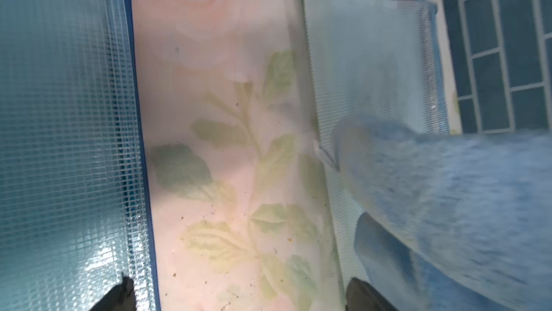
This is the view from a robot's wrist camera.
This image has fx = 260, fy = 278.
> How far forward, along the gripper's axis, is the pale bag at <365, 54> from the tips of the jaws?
About 8.6 in
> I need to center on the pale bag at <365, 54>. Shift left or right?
Right
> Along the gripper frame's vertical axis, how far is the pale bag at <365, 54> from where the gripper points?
Up 1.7 in
